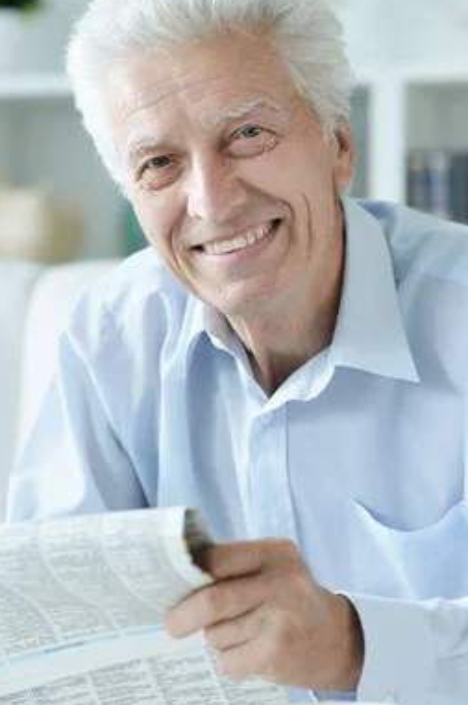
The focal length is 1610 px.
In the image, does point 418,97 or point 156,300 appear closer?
point 156,300

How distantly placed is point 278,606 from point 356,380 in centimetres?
44

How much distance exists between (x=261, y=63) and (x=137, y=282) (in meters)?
0.30

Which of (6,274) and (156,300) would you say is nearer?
(156,300)

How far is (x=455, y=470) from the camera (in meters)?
1.46

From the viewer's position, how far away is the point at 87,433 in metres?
1.57

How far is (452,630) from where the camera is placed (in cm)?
122

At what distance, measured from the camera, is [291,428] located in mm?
1501

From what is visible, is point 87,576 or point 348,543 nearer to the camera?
point 87,576

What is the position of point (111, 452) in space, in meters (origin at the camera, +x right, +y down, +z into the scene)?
(-0.12, 0.10, 1.58)

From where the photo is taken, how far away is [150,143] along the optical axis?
4.74ft

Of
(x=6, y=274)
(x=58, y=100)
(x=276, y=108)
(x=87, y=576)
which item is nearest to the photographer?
(x=87, y=576)

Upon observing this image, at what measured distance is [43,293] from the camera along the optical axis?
203cm

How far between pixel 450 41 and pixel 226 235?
5.82 feet

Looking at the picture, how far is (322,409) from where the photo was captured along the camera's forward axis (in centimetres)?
150

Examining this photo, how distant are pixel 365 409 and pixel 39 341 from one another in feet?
2.04

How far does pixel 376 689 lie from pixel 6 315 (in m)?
0.99

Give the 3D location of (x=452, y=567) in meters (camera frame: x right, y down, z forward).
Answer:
(0.19, 0.19, 1.43)

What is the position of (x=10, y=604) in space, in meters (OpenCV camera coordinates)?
(-0.16, 0.18, 1.12)

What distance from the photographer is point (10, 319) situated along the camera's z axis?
204cm

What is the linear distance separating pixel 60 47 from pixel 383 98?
76 centimetres

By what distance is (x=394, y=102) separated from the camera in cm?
295

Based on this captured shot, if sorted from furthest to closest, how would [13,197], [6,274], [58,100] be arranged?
[58,100], [13,197], [6,274]
